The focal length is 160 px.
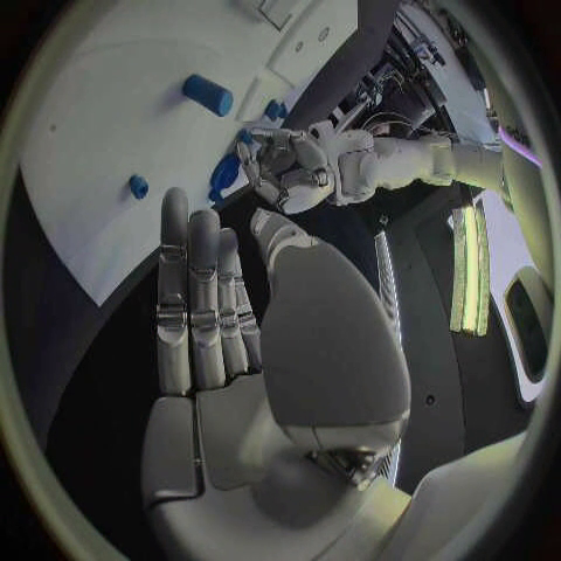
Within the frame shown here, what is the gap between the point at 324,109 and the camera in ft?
1.331

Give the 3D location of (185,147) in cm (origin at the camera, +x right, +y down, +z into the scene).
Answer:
(-9.6, -11.2, 12.9)

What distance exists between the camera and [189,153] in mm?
142

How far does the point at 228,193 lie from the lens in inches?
13.85

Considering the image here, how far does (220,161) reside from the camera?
211mm

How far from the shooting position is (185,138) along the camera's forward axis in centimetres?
11.9

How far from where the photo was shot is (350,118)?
3.528ft

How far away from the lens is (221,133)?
163 millimetres

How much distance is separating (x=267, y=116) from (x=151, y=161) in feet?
0.572

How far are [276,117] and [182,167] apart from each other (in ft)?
0.486

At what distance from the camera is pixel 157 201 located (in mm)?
144

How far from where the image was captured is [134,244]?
14.9 centimetres

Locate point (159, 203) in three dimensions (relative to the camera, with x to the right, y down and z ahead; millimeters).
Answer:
(-141, -73, 151)

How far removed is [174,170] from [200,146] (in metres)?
0.038

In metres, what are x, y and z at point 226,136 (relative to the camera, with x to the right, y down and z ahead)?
(-0.068, -0.156, 0.175)
